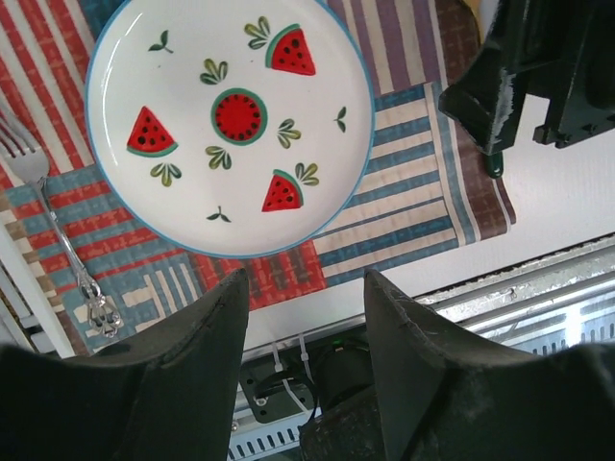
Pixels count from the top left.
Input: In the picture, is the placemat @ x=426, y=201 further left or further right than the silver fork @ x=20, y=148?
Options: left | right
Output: right
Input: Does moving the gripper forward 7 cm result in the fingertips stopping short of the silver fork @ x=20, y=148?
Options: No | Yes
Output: Yes
